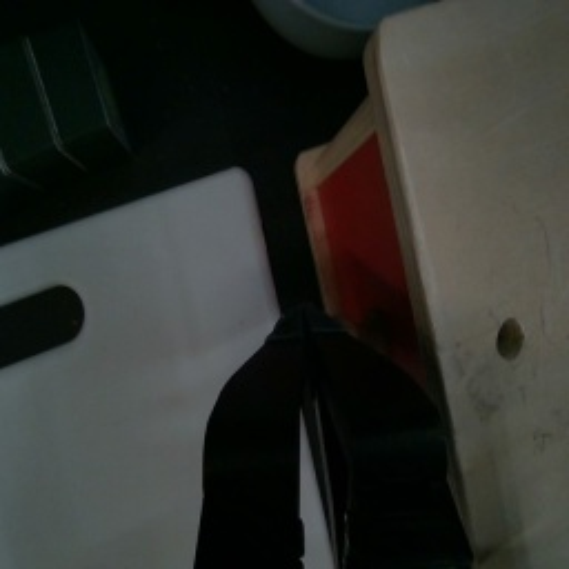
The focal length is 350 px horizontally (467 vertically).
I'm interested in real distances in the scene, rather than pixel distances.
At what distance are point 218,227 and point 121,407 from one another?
3.52 inches

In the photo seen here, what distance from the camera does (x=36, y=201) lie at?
0.182 meters

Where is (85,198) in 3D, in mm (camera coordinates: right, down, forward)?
(-107, -35, 187)

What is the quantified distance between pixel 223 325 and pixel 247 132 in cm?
8.4

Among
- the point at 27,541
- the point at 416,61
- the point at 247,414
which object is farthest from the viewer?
the point at 27,541

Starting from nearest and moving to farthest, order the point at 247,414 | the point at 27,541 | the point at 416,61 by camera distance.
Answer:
1. the point at 247,414
2. the point at 416,61
3. the point at 27,541

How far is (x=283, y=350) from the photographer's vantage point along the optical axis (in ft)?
0.341

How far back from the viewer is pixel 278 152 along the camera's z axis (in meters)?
0.205

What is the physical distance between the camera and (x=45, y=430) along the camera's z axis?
17.7 cm

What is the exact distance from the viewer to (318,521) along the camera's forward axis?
20.0cm

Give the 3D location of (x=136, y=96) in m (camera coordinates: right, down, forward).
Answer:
(-0.081, -0.078, 0.192)

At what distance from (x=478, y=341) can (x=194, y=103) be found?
0.553 feet

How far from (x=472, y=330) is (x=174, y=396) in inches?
5.81

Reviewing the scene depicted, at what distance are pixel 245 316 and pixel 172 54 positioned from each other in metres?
0.118

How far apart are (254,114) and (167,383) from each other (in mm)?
124

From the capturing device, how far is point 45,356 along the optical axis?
0.586 feet

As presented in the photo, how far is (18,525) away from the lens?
0.570 feet

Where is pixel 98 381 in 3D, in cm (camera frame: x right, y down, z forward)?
(-9.7, 3.8, 18.3)

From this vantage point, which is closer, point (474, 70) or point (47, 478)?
point (474, 70)

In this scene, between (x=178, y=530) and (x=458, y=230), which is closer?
(x=458, y=230)

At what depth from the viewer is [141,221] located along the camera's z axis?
18.8 centimetres

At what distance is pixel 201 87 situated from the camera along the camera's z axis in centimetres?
19.6
